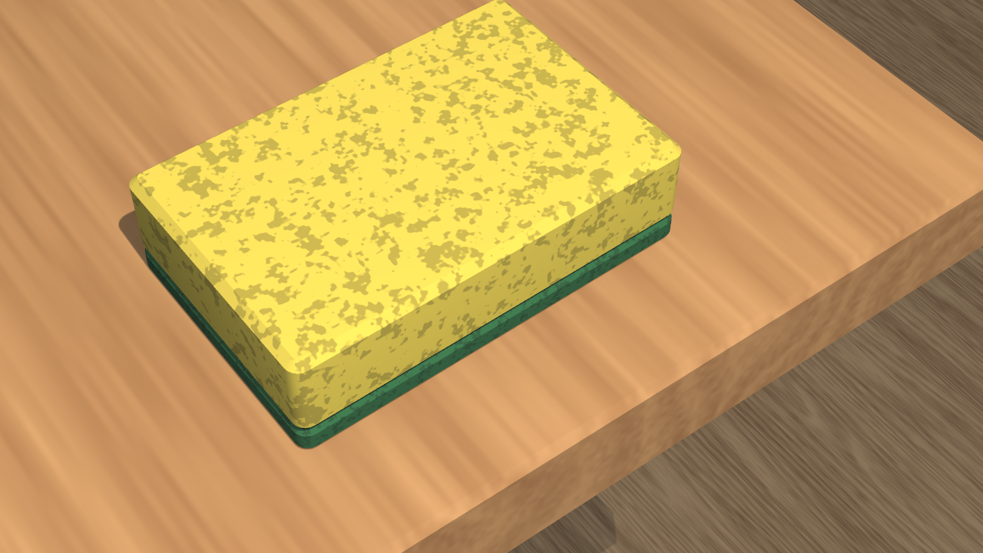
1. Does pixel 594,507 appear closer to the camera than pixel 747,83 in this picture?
No
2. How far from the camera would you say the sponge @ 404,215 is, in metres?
0.32 m.
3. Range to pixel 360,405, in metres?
0.31 m from the camera.
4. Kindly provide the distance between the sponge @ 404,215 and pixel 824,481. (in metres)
Close to 1.03 m.
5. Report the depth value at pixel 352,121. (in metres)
Pixel 352,121 sits about 0.34 m away.
